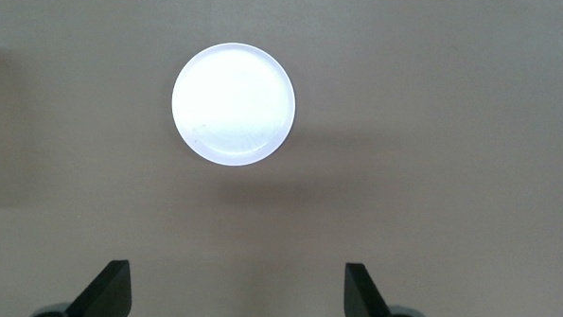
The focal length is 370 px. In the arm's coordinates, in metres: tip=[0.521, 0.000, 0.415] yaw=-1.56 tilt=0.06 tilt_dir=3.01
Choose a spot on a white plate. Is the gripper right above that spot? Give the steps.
White plate: pixel (233, 105)
Going straight down, the gripper lands at: (257, 130)
Error right in the picture ≈ -0.038 m
Error up in the picture ≈ 0.039 m
Picture right, in the arm's axes = (cos(yaw), sin(yaw)) = (cos(-1.56), sin(-1.56)) = (0.011, -1.000)
Picture up, in the arm's axes = (-sin(yaw), cos(yaw)) = (1.000, 0.011)
Move = error right · picture right + error up · picture up = -0.038 · (0.011, -1.000) + 0.039 · (1.000, 0.011) = (0.039, 0.038) m
Target = tip + move = (0.521, 0.000) + (0.039, 0.038) = (0.560, 0.038) m
Length of the move = √(0.039² + 0.038²) = 0.054 m
Lined up (within 0.02 m)? 0.054 ≥ 0.02, so no
